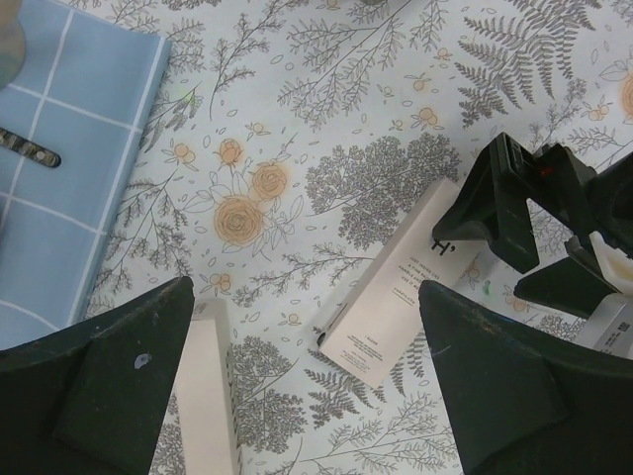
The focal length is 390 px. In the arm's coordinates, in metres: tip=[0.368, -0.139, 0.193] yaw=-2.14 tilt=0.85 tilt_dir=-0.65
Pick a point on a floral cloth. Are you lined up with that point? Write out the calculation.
Floral cloth: at (307, 118)
Spot straight below the gripper: (289, 257)
Gap right in the picture ≈ 0.013 m
Gap up in the picture ≈ 0.113 m
Picture right, in the arm's axes = (cos(yaw), sin(yaw)) = (cos(-2.14), sin(-2.14)) = (-0.539, -0.842)
Picture up, in the arm's axes = (-sin(yaw), cos(yaw)) = (0.842, -0.539)
Move = gap right × picture right + gap up × picture up = 0.013 × (-0.539, -0.842) + 0.113 × (0.842, -0.539) = (0.088, -0.072) m
New position = tip + move = (0.368, -0.139) + (0.088, -0.072) = (0.456, -0.211) m
Length of the move = √(0.088² + (-0.072)²) = 0.114 m
Lined up (within 0.02 m)? 0.114 ≥ 0.02, so no
